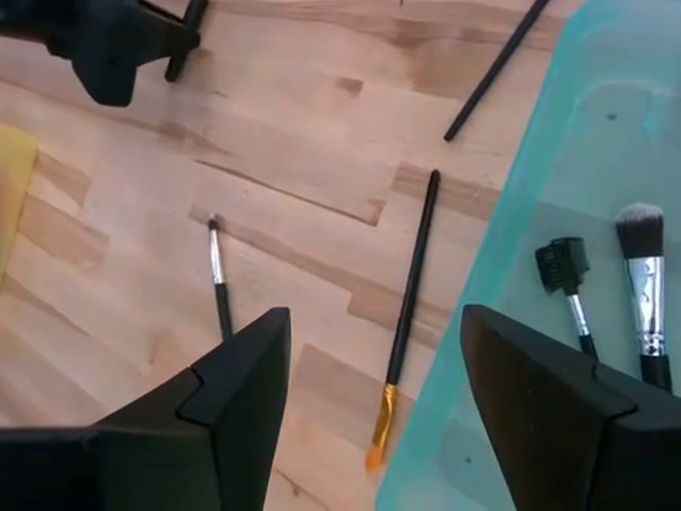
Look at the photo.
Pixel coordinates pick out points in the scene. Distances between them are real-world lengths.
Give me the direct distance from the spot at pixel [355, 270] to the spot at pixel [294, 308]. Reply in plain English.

Straight-line distance, the spot at pixel [355, 270] to the spot at pixel [294, 308]: 2 inches.

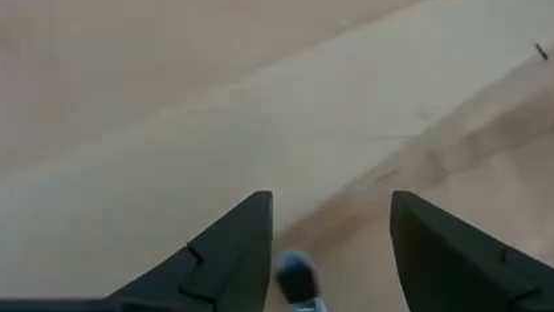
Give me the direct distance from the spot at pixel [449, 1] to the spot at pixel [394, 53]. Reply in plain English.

Straight-line distance, the spot at pixel [449, 1] to the spot at pixel [394, 53]: 1 inch.

